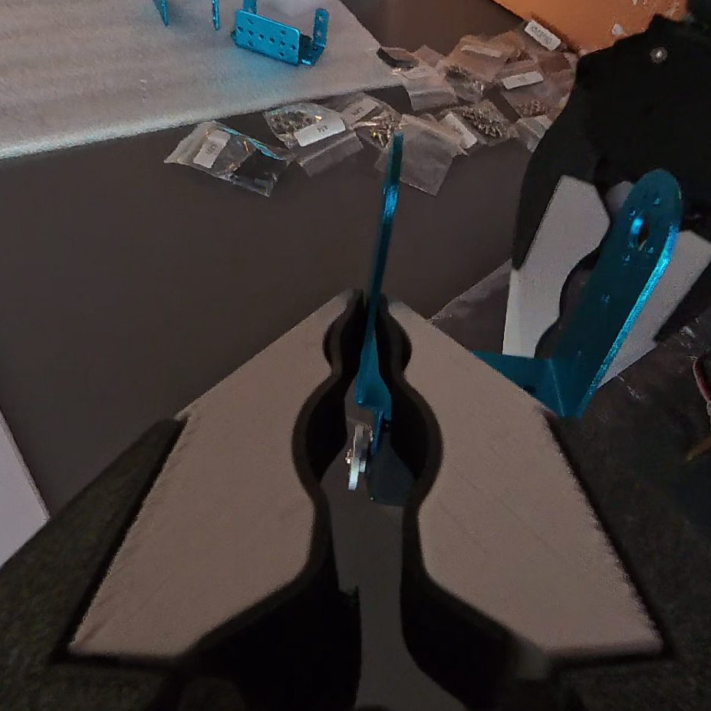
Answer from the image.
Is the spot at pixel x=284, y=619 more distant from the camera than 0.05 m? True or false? True.
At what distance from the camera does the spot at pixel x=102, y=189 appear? I'd say 0.324 m.
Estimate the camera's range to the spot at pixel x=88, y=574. I'd estimate 0.072 m.
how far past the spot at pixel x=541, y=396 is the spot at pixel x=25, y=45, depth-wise 0.217 m farther.
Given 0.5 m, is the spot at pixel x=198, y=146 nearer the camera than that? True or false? True.
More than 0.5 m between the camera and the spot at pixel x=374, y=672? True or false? False.
